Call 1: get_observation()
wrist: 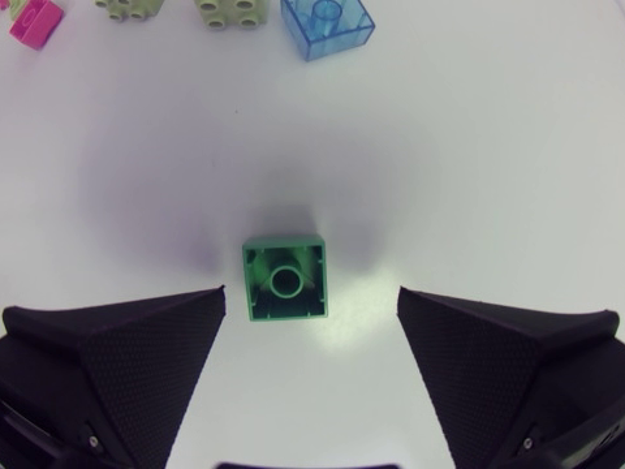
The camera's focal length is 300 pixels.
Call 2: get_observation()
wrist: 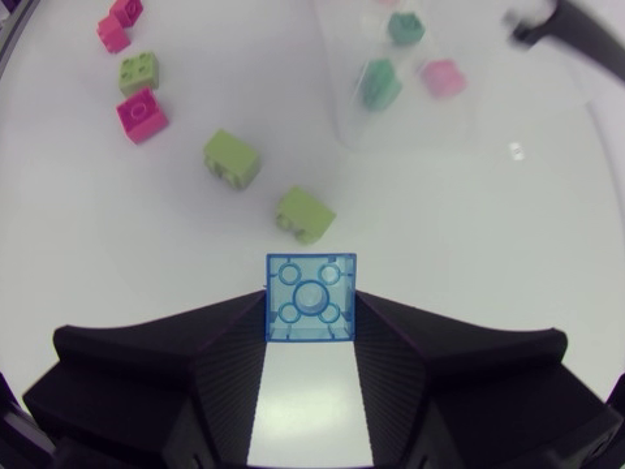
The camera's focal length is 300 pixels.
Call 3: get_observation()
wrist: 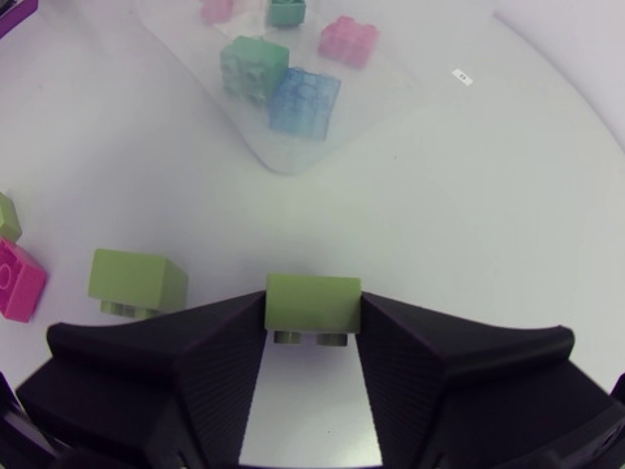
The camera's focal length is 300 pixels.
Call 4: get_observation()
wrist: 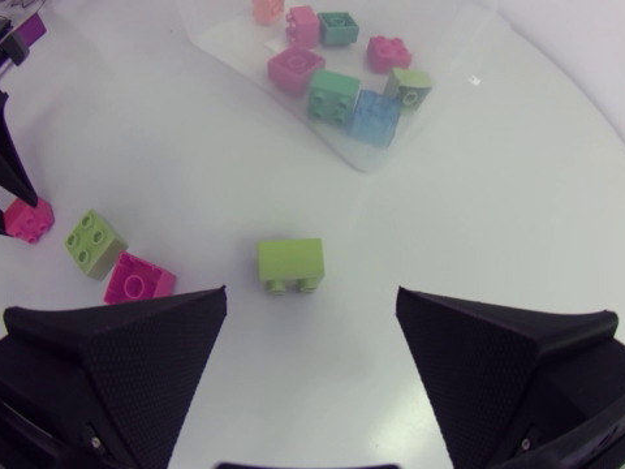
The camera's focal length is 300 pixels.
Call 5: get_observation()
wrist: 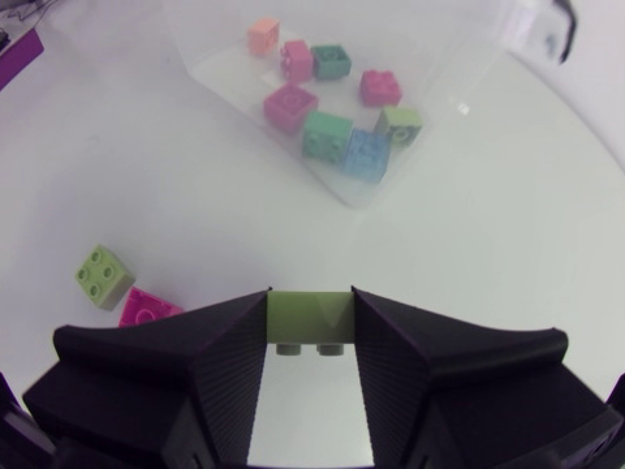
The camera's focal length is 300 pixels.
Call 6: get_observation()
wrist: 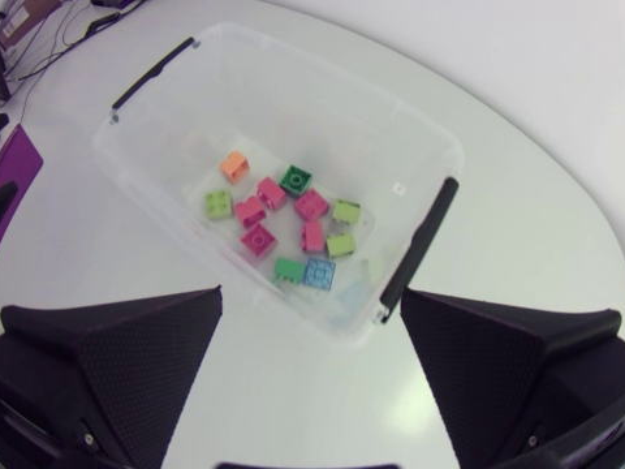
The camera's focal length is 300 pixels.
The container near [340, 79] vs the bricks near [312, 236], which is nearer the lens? the container
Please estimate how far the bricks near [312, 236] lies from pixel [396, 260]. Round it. approx. 0.16m
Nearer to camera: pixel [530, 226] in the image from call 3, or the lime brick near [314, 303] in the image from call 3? the lime brick near [314, 303] in the image from call 3
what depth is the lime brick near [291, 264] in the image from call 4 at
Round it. approx. 0.14m
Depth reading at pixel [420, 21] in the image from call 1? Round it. approx. 0.12m
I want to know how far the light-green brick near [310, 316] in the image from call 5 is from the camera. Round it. approx. 0.10m
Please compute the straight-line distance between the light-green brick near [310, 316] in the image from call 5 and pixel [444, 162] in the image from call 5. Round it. approx. 0.21m
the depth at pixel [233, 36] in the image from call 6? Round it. approx. 0.25m
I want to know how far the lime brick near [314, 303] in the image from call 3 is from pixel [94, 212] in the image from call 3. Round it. approx. 0.12m
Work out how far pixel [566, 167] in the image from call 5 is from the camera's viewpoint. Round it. approx. 0.27m
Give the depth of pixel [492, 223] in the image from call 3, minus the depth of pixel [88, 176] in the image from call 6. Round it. -0.23m
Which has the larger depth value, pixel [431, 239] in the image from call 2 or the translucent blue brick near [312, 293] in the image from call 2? pixel [431, 239] in the image from call 2
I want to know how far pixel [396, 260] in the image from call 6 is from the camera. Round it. approx. 0.18m
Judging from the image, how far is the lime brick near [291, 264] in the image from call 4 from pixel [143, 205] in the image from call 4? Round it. approx. 0.11m
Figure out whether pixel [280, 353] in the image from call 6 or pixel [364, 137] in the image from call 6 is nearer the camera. pixel [364, 137] in the image from call 6
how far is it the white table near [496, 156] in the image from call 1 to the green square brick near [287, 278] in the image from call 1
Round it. approx. 0.13m
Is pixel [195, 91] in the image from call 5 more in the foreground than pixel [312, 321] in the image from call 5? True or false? false
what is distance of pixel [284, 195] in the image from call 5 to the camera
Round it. approx. 0.21m
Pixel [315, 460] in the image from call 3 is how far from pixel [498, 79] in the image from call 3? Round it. approx. 0.33m
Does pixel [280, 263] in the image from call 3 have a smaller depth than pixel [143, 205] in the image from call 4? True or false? true
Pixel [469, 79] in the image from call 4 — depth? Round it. approx. 0.25m
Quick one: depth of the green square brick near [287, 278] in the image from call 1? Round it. approx. 0.12m
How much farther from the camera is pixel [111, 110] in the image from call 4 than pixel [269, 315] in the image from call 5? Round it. 0.10m
